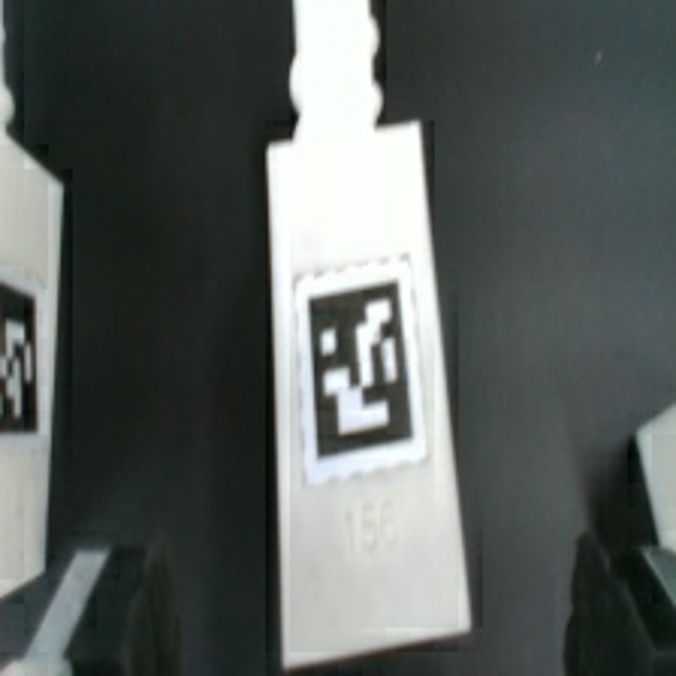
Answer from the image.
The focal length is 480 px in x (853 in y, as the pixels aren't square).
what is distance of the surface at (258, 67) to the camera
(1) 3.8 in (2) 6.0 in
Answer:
(2) 6.0 in
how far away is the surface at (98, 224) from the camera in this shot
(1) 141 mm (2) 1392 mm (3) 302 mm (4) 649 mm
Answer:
(1) 141 mm
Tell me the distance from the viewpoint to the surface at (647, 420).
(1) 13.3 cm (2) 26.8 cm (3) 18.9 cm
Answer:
(1) 13.3 cm
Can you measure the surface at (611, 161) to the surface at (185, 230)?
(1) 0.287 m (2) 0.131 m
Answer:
(2) 0.131 m
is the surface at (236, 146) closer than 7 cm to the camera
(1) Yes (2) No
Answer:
(2) No
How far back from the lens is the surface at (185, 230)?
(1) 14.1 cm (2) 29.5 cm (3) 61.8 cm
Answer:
(1) 14.1 cm
